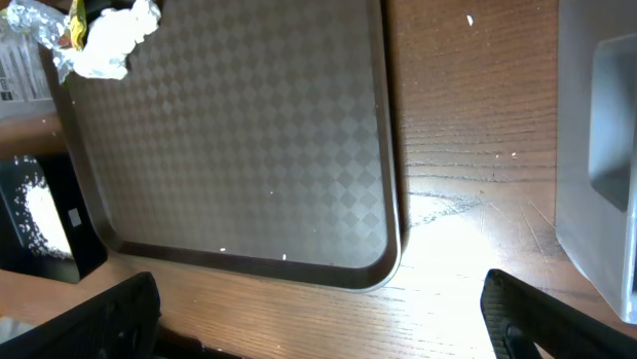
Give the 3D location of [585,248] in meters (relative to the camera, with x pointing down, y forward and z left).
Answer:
(0.036, 0.177, -0.141)

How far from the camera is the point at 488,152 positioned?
0.228 m

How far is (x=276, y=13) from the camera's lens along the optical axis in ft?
0.859

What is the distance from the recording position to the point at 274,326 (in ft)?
1.200

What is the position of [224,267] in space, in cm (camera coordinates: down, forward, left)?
(9.6, 36.1, 10.2)

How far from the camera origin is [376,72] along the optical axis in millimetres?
241

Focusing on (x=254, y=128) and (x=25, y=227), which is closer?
(x=254, y=128)

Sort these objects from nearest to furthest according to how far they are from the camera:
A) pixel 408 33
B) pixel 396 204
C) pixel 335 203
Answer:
1. pixel 408 33
2. pixel 396 204
3. pixel 335 203

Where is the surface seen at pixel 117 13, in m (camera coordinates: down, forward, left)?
(-0.157, 0.309, 0.190)

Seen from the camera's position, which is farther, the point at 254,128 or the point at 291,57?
the point at 254,128

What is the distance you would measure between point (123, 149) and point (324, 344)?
31.6 cm

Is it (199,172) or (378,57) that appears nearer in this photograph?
(378,57)

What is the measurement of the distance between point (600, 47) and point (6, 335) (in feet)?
3.708

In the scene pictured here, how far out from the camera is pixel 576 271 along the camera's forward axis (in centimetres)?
22.5

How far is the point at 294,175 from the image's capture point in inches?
11.71

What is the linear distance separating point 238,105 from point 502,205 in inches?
9.00

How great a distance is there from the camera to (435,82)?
0.230m

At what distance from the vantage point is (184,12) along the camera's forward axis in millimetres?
299

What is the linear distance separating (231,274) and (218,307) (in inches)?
2.80

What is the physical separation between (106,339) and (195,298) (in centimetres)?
37.5

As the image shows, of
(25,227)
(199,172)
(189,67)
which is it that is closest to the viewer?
(189,67)

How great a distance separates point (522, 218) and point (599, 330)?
0.623 feet

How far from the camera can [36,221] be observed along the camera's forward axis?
532 millimetres
